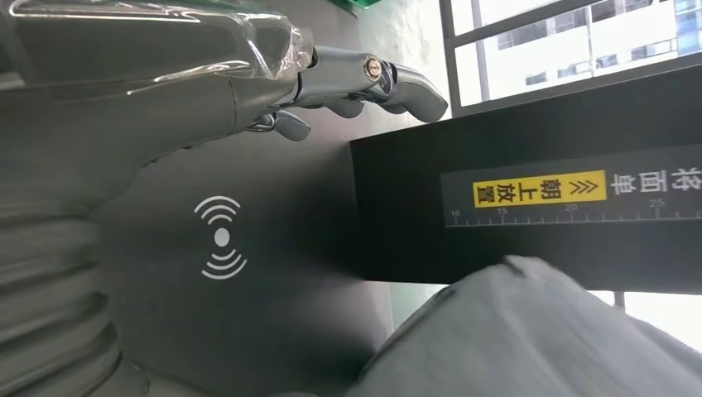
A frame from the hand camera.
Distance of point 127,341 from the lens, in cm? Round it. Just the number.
16

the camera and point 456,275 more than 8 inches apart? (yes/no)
yes

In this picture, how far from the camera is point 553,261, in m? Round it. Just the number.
0.26

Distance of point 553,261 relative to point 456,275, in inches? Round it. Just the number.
3

